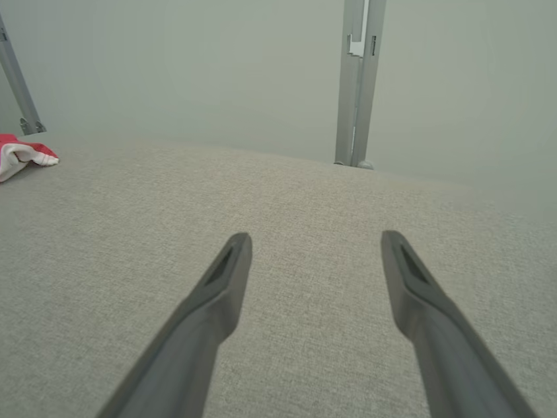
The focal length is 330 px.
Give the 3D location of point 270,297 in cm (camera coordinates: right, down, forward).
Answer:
(-0.6, 6.4, 23.5)

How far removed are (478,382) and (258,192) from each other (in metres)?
0.320

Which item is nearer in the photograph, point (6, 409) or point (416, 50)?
point (6, 409)

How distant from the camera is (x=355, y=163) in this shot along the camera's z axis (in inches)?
27.62

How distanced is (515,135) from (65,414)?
2.351ft

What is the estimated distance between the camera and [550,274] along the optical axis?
0.814ft

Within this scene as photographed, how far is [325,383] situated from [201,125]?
70.8 centimetres

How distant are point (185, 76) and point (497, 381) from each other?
0.794m

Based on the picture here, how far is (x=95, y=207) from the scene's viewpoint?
0.349 metres

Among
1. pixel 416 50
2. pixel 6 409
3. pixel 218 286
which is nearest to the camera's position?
pixel 218 286

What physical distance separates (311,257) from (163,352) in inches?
8.22

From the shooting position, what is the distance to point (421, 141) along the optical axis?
631mm

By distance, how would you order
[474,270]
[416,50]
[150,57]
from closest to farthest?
[474,270] → [416,50] → [150,57]

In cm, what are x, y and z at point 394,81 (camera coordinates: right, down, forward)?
(21.8, -23.8, 59.7)

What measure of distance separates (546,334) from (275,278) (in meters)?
0.192

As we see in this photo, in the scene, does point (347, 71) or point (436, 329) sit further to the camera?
point (347, 71)

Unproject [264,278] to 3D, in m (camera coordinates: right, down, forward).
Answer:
(-0.011, 0.054, 0.252)

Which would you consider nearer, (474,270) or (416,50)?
(474,270)

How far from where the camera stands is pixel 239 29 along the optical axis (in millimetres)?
644

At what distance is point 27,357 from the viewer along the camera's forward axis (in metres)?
0.208

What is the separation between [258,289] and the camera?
0.796 feet

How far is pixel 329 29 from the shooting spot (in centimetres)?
58.7

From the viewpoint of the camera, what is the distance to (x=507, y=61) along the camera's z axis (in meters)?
0.514
